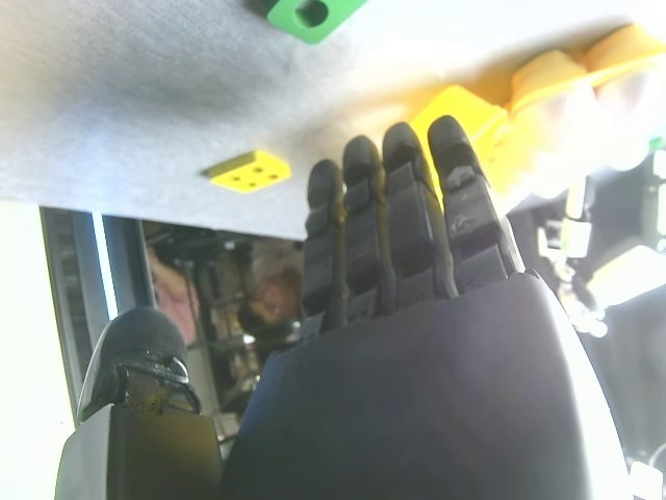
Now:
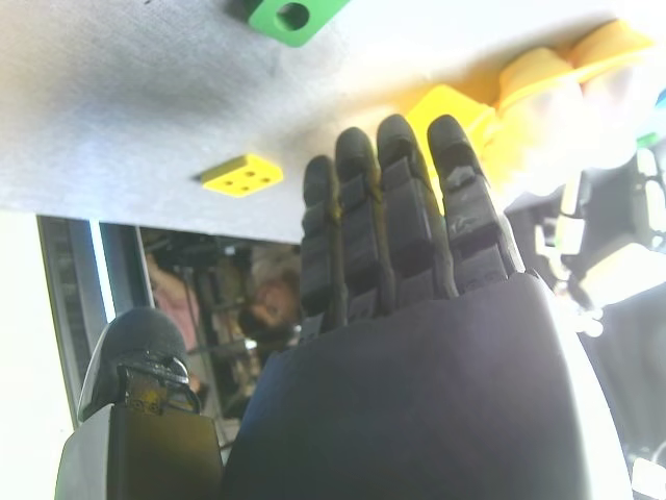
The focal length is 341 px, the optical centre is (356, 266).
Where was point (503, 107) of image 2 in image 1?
[515, 109]
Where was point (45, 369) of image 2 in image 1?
[45, 361]
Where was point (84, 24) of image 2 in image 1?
[101, 15]
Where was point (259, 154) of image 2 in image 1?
[268, 151]
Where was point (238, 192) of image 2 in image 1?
[245, 188]
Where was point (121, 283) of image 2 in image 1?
[123, 276]
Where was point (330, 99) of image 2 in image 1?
[342, 97]
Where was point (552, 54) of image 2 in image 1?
[565, 57]
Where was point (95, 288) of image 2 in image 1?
[96, 280]
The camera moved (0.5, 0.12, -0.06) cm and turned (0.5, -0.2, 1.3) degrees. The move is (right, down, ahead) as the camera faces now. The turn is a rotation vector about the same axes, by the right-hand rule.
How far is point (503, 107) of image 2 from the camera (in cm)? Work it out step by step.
Same point in image 1: (515, 109)
Lens distortion: small
With the camera's turn undone = (515, 109) rotated by (-0.5, 0.2, -1.3) degrees = (512, 109)
Disparity in x = 512 − 503 = 9 px, too small to triangulate
Estimated depth ≈ 18.2 cm
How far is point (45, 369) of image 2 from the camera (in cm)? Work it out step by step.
Same point in image 1: (45, 361)
Lens distortion: small
With the camera's turn undone = (45, 361) rotated by (-0.5, 0.2, -1.3) degrees = (49, 371)
Disparity in x = 49 − 45 = 4 px, too small to triangulate
Estimated depth ≈ 31.6 cm
